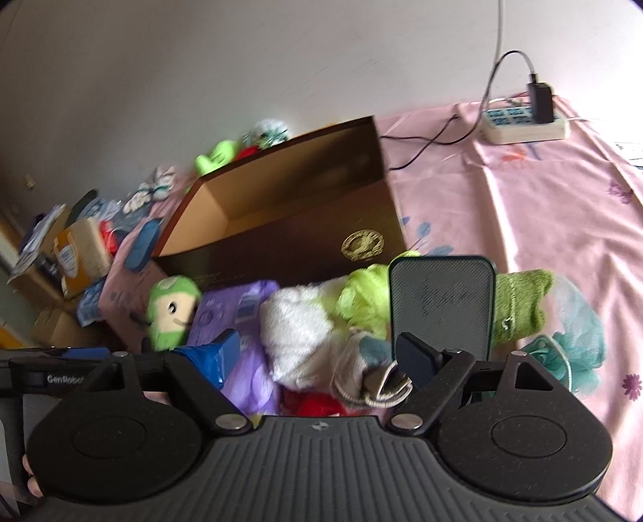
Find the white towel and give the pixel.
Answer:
(302,333)

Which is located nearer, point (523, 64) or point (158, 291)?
point (158, 291)

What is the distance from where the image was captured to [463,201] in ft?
1.162

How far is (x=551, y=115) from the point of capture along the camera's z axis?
1.075 feet

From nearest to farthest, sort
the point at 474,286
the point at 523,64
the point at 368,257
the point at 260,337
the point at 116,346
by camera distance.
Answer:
the point at 474,286
the point at 260,337
the point at 368,257
the point at 523,64
the point at 116,346

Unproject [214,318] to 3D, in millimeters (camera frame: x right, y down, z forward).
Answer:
(-112, 61, 300)

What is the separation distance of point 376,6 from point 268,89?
317mm

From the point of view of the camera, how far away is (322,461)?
0.045 m

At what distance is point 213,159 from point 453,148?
0.535 meters

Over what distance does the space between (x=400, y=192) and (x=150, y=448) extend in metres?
0.425

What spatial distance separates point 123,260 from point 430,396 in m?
0.807

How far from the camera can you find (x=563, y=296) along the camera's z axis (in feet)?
0.715

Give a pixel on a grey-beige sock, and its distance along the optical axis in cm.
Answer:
(370, 382), 20.5 cm

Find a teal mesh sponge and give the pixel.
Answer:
[575,349]

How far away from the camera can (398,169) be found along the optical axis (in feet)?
1.499

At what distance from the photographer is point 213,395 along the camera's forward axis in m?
0.065

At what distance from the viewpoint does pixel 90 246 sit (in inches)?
25.78

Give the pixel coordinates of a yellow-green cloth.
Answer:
[366, 297]

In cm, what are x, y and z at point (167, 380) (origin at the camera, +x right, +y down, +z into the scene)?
(-4.6, 3.6, 7.7)

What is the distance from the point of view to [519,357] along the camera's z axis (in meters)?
0.077

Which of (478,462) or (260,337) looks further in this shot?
(260,337)
